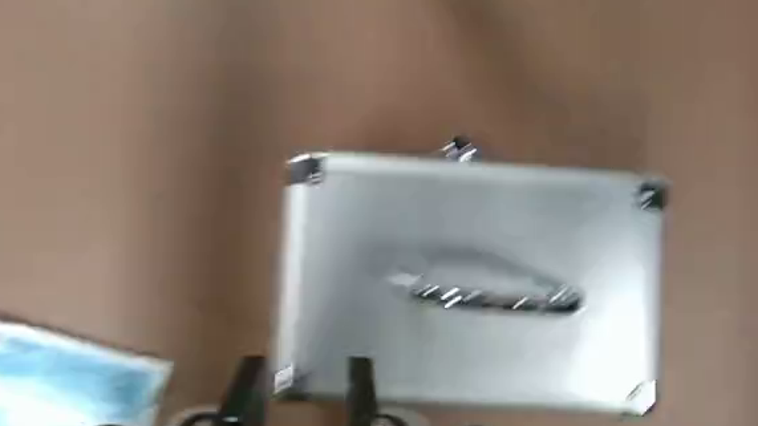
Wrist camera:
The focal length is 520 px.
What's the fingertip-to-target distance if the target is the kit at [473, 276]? 22.3 cm
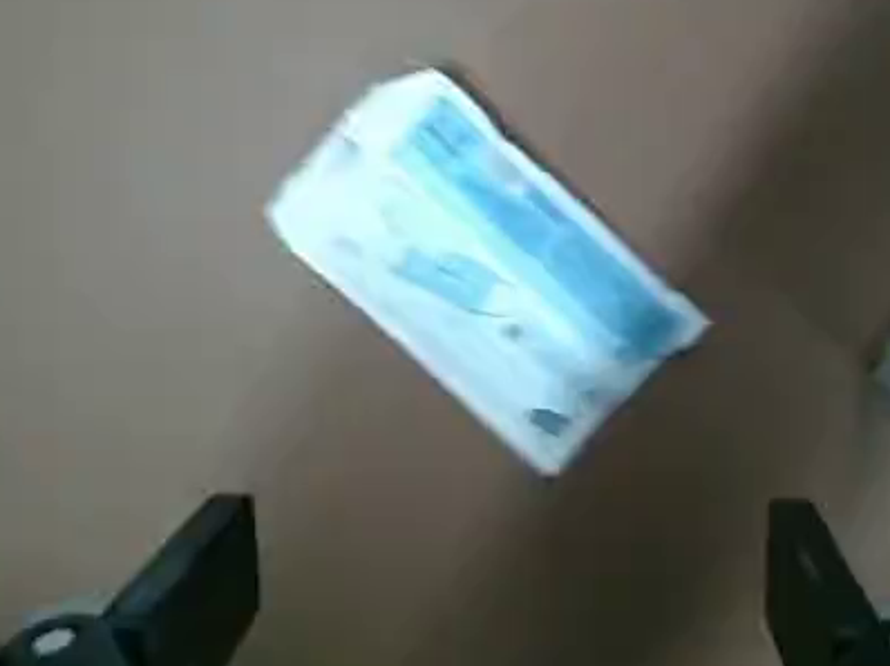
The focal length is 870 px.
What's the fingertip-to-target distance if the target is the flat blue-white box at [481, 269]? 36.3 cm
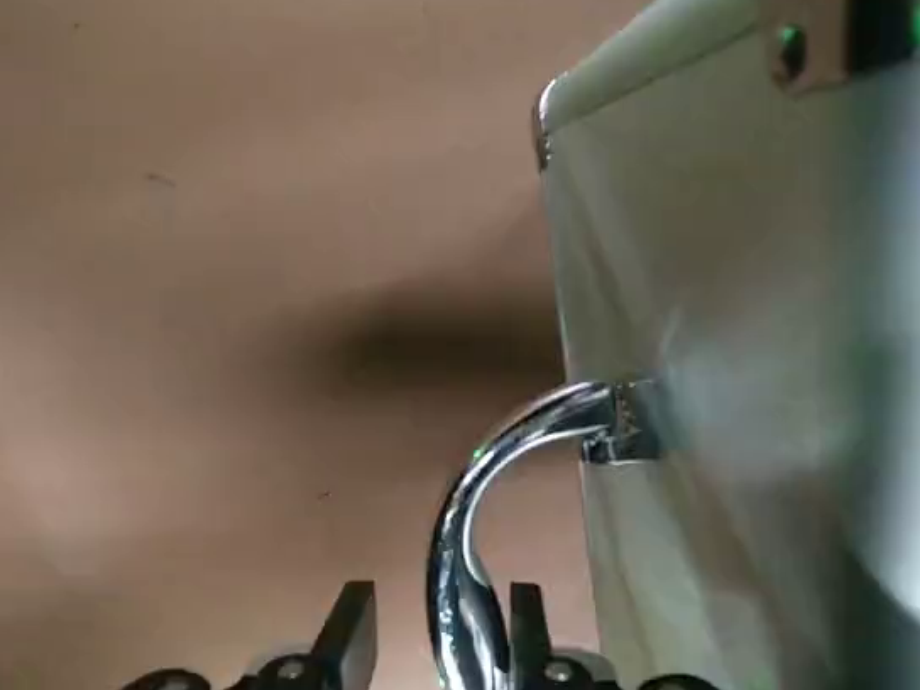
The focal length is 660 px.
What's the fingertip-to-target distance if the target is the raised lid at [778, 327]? 9.9 cm
